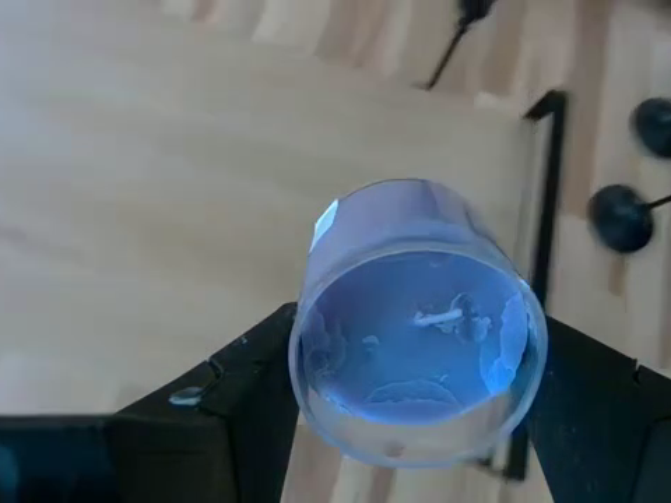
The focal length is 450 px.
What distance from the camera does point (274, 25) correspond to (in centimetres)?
43.8

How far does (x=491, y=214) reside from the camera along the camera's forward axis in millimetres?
254

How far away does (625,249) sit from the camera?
0.41 m

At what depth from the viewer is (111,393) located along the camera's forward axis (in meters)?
0.21

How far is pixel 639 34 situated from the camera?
0.49 m

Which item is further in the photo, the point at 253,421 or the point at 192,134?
the point at 192,134

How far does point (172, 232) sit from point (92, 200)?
0.140 ft

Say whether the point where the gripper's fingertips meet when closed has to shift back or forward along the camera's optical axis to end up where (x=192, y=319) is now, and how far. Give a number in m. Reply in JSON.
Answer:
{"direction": "forward", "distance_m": 0.117}

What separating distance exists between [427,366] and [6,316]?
21.1cm

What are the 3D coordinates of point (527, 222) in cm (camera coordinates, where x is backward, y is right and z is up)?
(-24.0, 10.5, 1.6)

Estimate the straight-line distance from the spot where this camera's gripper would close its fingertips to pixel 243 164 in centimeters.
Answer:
16.7

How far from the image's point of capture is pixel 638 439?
0.190ft

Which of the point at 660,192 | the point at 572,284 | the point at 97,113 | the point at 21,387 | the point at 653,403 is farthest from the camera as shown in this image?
the point at 660,192

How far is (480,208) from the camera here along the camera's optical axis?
0.26 m

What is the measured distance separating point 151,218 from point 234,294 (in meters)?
0.06

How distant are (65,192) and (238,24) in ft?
0.91

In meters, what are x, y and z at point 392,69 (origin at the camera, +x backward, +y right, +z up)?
(-0.440, 0.056, 0.178)

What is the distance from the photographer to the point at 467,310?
0.09 metres

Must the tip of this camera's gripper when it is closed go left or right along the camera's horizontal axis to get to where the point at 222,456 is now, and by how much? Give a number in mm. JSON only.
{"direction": "left", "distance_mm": 32}

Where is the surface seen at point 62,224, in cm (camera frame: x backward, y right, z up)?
(-23.0, -13.4, 1.3)

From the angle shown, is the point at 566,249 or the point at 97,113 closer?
the point at 97,113

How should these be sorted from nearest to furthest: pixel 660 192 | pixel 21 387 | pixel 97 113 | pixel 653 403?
pixel 653 403 → pixel 21 387 → pixel 97 113 → pixel 660 192

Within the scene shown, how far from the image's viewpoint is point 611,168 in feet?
1.45

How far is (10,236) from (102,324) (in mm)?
62

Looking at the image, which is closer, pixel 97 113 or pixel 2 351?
pixel 2 351

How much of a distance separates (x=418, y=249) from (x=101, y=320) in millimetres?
192

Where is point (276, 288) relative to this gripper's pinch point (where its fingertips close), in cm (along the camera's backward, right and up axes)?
(-12.4, -4.7, 0.1)
